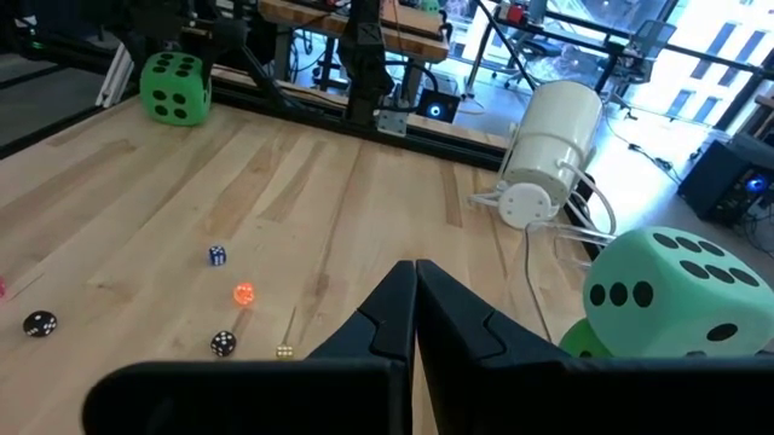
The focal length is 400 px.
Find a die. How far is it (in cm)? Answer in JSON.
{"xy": [173, 83], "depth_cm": 54.1}
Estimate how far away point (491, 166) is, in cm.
70.1
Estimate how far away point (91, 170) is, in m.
0.450
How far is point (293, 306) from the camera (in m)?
0.360
